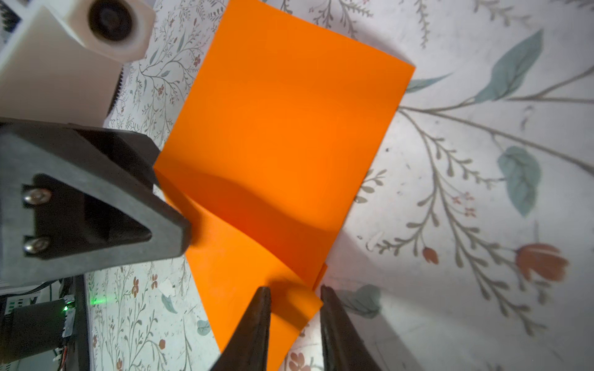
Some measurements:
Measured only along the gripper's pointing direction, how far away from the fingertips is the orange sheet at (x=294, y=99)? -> 5.1 centimeters.
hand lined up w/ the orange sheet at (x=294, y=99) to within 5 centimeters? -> No.
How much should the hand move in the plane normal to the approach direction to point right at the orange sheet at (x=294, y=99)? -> Right 0.1 centimeters, up 7.4 centimeters.
